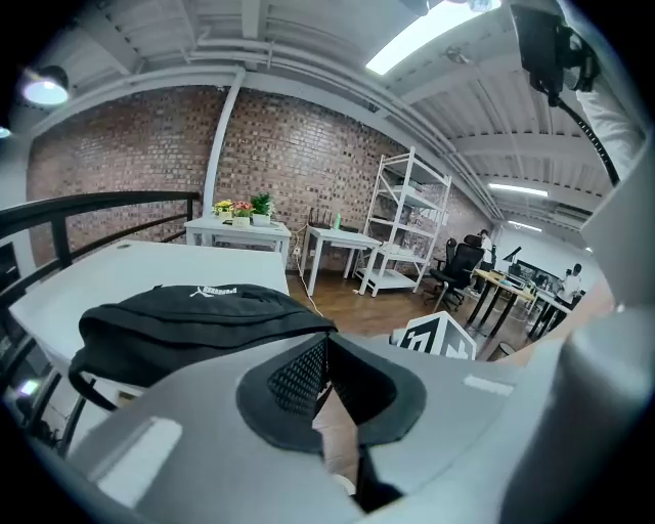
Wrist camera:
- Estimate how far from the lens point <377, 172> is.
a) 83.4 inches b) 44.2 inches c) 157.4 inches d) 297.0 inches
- a
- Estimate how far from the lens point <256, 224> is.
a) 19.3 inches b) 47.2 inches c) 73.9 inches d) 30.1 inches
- b
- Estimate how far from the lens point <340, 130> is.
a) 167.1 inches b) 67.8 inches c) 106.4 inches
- b
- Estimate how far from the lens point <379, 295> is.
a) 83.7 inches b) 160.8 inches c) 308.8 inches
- a
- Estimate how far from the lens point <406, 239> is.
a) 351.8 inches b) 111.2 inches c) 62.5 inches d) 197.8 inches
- b
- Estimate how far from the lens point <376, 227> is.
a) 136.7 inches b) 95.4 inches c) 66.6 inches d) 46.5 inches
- b
